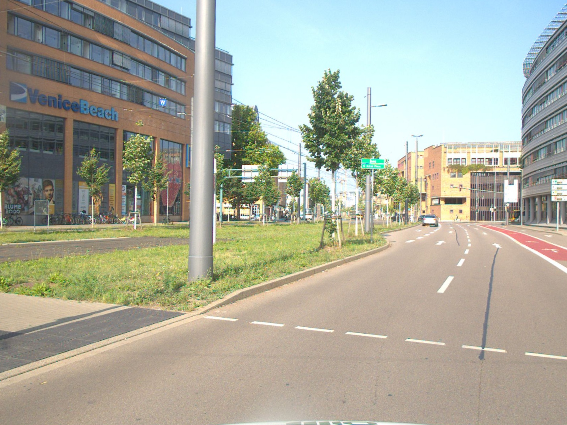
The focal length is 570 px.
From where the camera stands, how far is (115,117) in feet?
216

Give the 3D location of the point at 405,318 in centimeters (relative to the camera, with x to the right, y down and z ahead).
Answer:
(176, 147, 824)

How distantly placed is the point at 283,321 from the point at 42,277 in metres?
6.28

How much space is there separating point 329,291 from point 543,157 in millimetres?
76928

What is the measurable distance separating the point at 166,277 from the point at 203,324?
346 centimetres

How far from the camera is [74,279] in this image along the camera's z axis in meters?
10.7

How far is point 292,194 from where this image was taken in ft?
224

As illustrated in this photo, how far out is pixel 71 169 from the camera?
6015cm

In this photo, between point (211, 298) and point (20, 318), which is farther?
point (211, 298)

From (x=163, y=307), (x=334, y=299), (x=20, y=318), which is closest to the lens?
(x=20, y=318)

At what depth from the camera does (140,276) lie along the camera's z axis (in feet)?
37.3

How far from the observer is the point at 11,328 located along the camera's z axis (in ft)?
22.6

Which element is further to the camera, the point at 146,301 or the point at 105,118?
the point at 105,118

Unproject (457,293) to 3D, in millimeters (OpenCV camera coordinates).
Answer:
(3294, 1469, 10746)

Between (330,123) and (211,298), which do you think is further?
(330,123)

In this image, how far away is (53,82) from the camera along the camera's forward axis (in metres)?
58.0

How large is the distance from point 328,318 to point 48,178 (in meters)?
55.9

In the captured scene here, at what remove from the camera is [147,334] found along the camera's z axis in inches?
269

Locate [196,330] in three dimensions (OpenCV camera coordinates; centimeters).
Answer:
(-107, 139, 712)

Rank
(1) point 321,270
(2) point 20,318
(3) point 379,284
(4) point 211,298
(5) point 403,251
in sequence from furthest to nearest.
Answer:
(5) point 403,251 → (1) point 321,270 → (3) point 379,284 → (4) point 211,298 → (2) point 20,318

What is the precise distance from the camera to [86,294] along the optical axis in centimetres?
926

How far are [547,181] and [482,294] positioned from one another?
2845 inches

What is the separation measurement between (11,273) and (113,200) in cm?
5569
